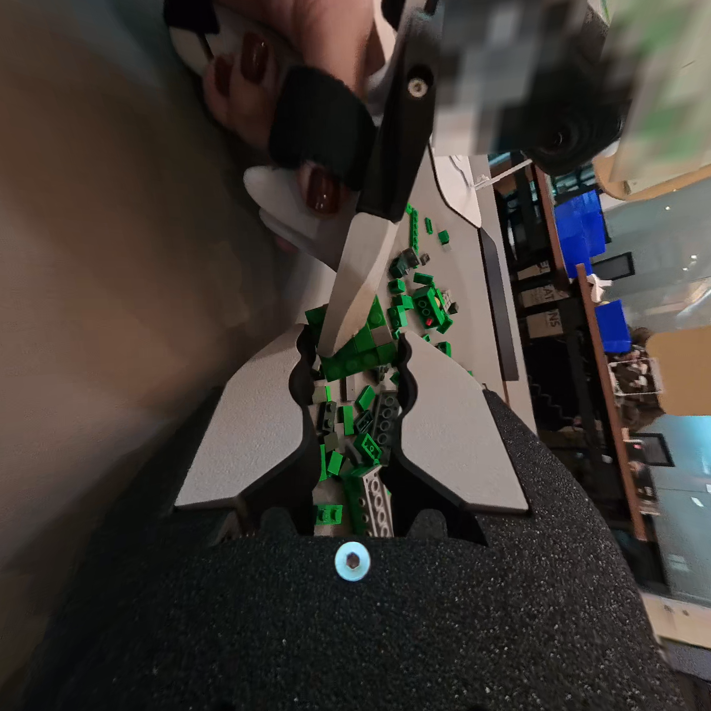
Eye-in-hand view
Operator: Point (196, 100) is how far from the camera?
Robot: 131 millimeters
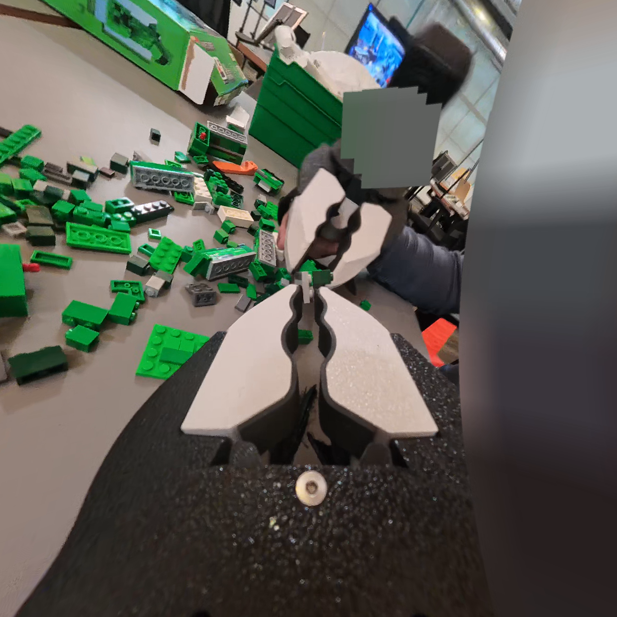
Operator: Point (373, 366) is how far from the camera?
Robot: 82 millimeters
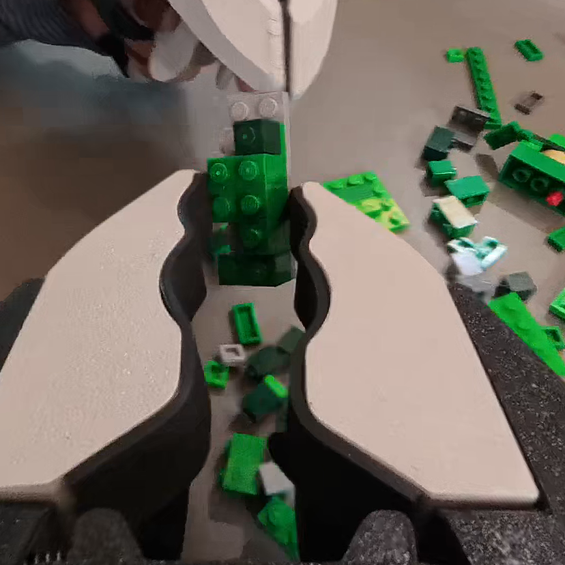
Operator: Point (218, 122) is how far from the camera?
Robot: 258 millimeters
